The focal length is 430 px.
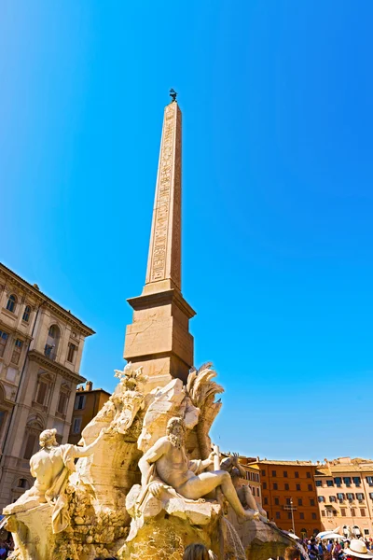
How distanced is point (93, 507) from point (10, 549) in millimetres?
5604

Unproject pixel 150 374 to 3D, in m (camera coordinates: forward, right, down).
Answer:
(6.92, -0.58, 1.54)

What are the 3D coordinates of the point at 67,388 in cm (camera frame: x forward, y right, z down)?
(2319, -647, 591)

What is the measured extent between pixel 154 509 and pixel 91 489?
1.78 metres

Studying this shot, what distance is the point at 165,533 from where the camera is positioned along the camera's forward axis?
4.32 m

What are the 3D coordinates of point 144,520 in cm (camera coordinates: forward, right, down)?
(430, -43, 243)

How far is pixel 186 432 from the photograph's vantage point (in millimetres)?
6105

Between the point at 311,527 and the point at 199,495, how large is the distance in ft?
148

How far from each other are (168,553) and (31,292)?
19.5m

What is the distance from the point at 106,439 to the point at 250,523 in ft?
7.21

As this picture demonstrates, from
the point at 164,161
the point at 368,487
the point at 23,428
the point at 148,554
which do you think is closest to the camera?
the point at 148,554

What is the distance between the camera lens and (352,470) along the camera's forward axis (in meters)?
41.1

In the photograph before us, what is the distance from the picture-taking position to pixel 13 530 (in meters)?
4.84

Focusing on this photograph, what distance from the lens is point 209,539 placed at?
169 inches

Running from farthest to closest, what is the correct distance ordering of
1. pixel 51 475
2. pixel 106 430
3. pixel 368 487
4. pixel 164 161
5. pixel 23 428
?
1. pixel 368 487
2. pixel 23 428
3. pixel 164 161
4. pixel 106 430
5. pixel 51 475

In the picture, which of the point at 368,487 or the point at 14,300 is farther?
the point at 368,487

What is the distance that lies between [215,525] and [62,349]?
2039cm

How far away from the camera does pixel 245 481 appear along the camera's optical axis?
1506 inches

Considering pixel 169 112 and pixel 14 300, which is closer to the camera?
pixel 169 112

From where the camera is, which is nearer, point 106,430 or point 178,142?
point 106,430

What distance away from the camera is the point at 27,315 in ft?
71.5

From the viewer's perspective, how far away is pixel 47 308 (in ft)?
75.2

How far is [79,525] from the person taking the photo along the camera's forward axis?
5332mm
